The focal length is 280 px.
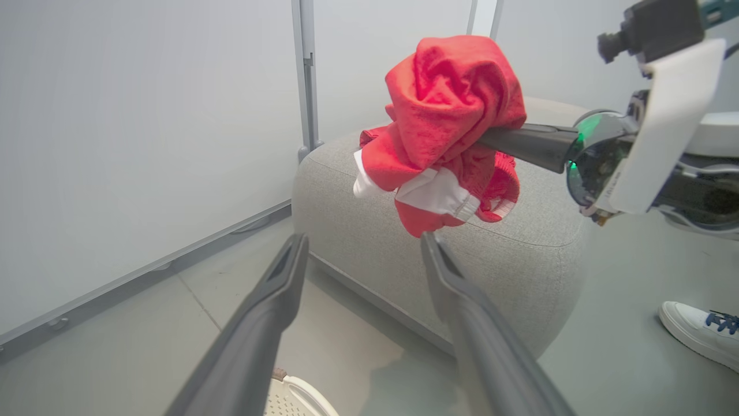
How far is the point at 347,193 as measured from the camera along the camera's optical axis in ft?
1.69

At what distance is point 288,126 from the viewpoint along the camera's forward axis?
0.84 metres

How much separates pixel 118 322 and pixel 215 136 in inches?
18.98

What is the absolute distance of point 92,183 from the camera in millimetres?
522

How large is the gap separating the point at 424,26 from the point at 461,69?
1254 millimetres

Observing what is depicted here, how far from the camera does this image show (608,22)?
995 mm

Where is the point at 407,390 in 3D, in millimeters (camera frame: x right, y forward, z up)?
(67, 528, -322)

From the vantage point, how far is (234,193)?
2.577 ft

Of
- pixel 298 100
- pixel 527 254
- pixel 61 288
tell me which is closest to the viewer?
pixel 527 254

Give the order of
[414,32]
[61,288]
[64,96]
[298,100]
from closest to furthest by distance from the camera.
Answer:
[64,96]
[61,288]
[298,100]
[414,32]

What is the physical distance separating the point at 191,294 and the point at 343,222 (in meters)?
0.46

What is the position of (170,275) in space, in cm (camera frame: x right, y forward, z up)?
(-54.1, 74.0, -14.7)

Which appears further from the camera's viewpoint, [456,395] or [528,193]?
[456,395]

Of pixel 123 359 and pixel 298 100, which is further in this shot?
pixel 298 100

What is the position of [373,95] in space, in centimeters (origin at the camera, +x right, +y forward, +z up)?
(0.7, 109.3, 49.1)

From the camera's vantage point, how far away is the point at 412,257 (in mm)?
458

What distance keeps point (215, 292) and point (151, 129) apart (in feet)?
1.31

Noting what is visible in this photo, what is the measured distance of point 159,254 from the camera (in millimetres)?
681

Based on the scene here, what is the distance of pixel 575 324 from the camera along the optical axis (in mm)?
656

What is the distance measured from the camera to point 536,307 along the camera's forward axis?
0.38 meters

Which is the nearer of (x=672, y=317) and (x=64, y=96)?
(x=64, y=96)

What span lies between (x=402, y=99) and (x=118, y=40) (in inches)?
24.18

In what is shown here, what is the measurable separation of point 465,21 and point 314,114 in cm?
106.6
